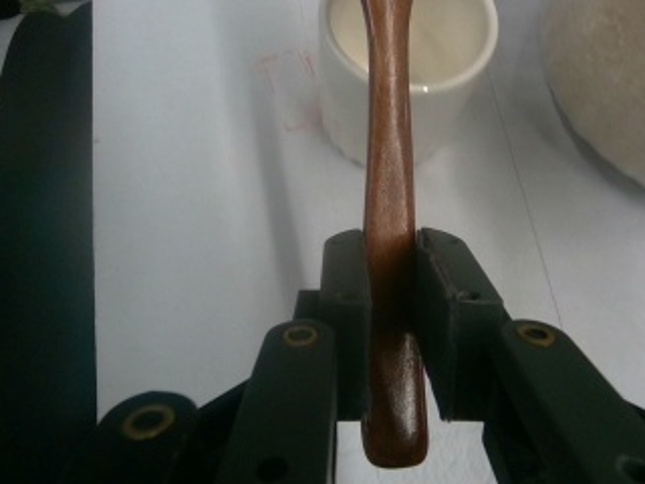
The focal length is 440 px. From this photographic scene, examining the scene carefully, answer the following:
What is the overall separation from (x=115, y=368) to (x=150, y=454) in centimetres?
15.2

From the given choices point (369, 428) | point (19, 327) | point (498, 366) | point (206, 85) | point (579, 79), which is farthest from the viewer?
point (206, 85)

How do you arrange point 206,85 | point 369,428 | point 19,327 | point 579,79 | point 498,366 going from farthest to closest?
point 206,85, point 19,327, point 579,79, point 369,428, point 498,366

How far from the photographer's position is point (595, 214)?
203 millimetres

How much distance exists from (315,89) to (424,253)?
0.157 m

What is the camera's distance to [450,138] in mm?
214

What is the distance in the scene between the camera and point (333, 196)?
207 millimetres

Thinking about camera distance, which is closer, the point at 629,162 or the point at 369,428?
the point at 369,428

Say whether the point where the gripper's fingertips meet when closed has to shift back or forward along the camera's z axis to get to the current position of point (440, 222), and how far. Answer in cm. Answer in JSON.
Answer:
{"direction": "forward", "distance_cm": 9.1}

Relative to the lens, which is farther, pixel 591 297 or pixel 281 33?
pixel 281 33

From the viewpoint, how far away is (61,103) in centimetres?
24.8

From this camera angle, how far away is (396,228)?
94 mm

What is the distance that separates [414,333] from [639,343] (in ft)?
0.514

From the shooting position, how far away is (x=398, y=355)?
0.303 feet

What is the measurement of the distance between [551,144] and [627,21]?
0.240 ft

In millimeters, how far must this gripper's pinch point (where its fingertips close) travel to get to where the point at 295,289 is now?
90

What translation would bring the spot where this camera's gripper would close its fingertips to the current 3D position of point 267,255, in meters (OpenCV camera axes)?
(-0.041, 0.000, 0.088)

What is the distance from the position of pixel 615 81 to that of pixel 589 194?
0.201ft

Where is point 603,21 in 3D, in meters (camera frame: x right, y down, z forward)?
(0.105, -0.083, 0.156)

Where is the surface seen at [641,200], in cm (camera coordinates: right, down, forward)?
(15.7, -2.0, 20.4)

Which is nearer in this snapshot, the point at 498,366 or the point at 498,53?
the point at 498,366

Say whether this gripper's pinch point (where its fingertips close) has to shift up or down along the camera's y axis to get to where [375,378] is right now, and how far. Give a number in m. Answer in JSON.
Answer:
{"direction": "down", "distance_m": 0.022}

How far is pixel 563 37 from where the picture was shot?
18.4 cm

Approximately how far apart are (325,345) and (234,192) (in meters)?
0.151

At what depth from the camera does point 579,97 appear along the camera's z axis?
183 mm

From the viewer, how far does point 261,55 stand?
0.228 metres

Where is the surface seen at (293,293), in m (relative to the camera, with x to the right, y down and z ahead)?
(-0.013, 0.023, 0.195)
